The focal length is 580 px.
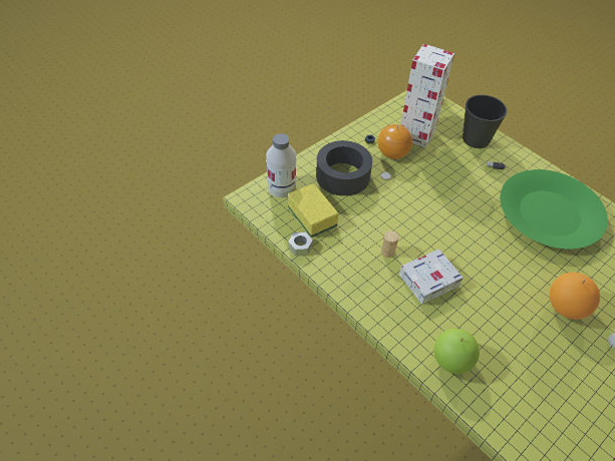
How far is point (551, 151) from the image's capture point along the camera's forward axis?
7.586 feet

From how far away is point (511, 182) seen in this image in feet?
3.839

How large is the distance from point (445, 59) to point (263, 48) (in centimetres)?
174.8

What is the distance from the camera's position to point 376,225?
3.657 ft

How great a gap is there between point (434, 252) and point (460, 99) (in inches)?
65.20

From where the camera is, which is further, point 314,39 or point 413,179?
point 314,39

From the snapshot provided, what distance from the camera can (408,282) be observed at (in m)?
1.018

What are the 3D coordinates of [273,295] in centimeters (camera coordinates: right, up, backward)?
(-10.7, -20.6, -185.2)

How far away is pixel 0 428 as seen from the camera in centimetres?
157.3

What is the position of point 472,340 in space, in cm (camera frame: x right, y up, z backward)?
(25.6, -17.0, -89.2)

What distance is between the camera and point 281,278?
189.4cm

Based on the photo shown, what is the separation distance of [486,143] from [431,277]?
0.405 meters

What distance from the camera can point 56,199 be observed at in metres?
2.091

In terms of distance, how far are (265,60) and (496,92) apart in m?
1.055

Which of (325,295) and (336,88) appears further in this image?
(336,88)

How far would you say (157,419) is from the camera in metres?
1.593

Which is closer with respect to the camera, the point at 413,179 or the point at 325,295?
the point at 325,295
